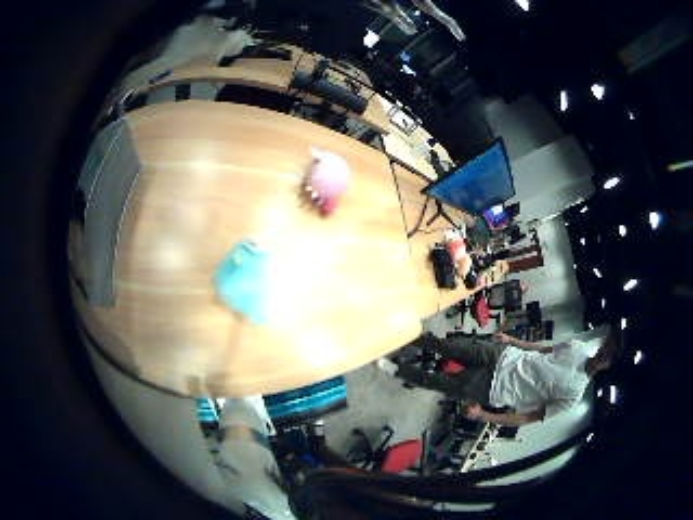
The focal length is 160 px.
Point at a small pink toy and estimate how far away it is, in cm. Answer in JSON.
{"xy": [325, 180], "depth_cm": 34.9}
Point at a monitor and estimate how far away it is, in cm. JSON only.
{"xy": [477, 187], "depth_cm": 65.5}
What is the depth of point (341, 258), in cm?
40.2
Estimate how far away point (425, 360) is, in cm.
131.0
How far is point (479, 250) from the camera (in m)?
1.198
